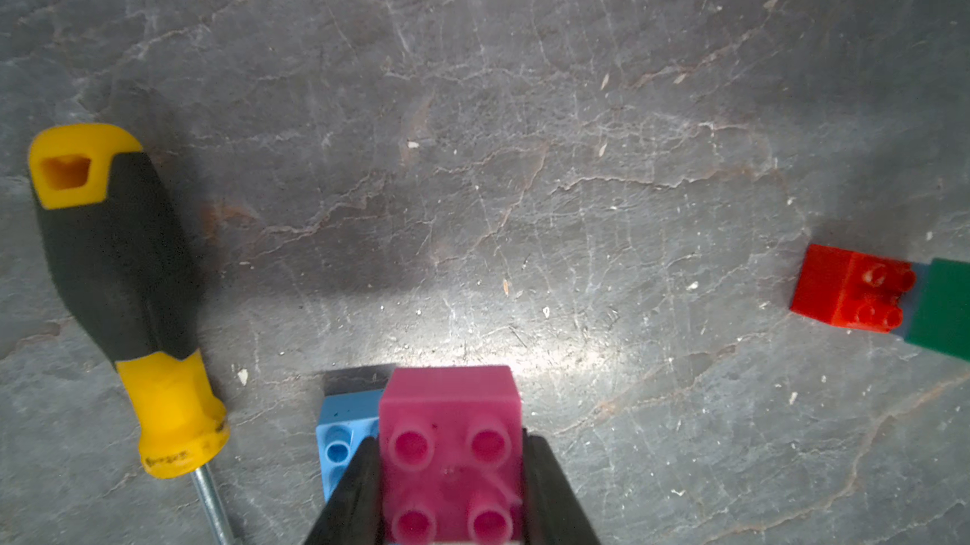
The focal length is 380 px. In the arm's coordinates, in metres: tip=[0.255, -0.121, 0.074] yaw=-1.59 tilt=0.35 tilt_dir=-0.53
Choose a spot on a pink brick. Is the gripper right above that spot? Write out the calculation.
Pink brick: pixel (449, 411)
Spot straight below the gripper: (448, 465)
Gap right in the image: about -0.001 m
Gap up in the image: about 0.020 m
Image right, in the arm's axes = (cos(yaw), sin(yaw)) = (cos(-1.59), sin(-1.59)) = (-0.019, -1.000)
Image up, in the arm's axes = (-sin(yaw), cos(yaw)) = (1.000, -0.019)
Move = gap right * image right + gap up * image up = -0.001 * (-0.019, -1.000) + 0.020 * (1.000, -0.019) = (0.020, 0.001) m
Target = tip + move = (0.255, -0.121) + (0.020, 0.001) = (0.275, -0.120) m
Distance to move = sqrt(0.020^2 + 0.001^2) = 0.02002 m
Lined up (within 0.02 m)? 0.02002 >= 0.02, so no
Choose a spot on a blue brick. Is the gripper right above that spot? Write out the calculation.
Blue brick: pixel (351, 411)
Spot straight below the gripper: (448, 465)
Gap right in the image: about -0.028 m
Gap up in the image: about -0.015 m, ignoring height (the point only appears above the landing spot because of the viewpoint)
Image right, in the arm's axes = (cos(yaw), sin(yaw)) = (cos(-1.59), sin(-1.59)) = (-0.019, -1.000)
Image up, in the arm's axes = (-sin(yaw), cos(yaw)) = (1.000, -0.019)
Move = gap right * image right + gap up * image up = -0.028 * (-0.019, -1.000) + (-0.015) * (1.000, -0.019) = (-0.014, 0.028) m
Target = tip + move = (0.255, -0.121) + (-0.014, 0.028) = (0.241, -0.093) m
Distance to move = sqrt((-0.014)^2 + 0.028^2) = 0.031 m
Lined up (within 0.02 m)? 0.031 >= 0.02, so no
